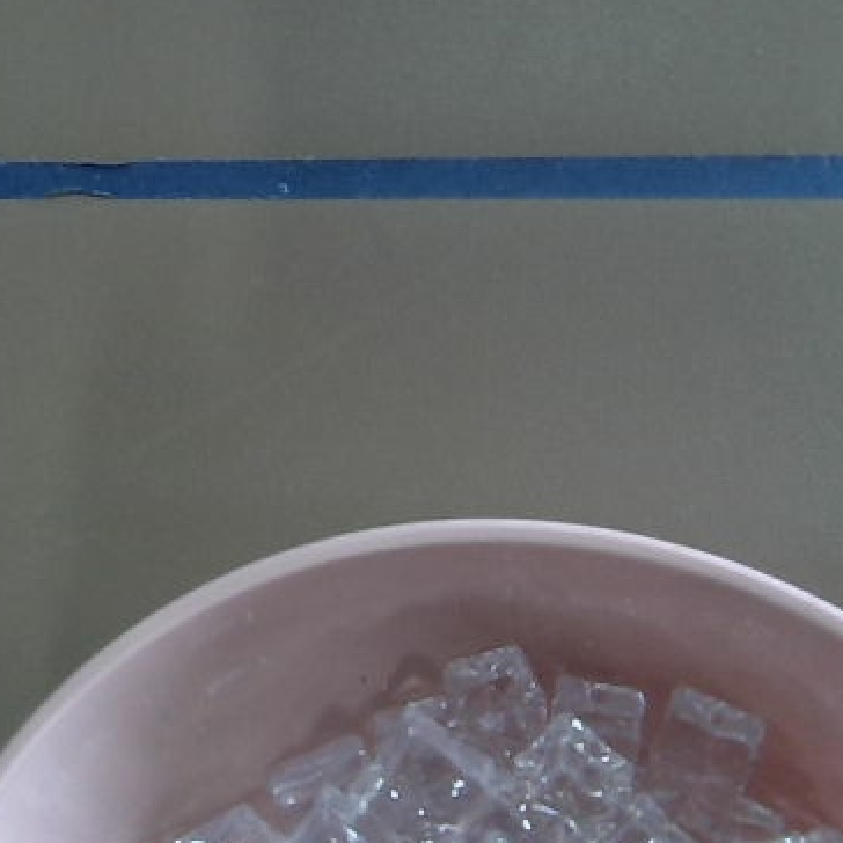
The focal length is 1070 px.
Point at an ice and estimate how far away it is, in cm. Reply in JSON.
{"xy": [610, 709], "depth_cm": 22.6}
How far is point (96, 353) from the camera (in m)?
0.278
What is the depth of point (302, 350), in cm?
26.9
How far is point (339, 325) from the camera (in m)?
0.268
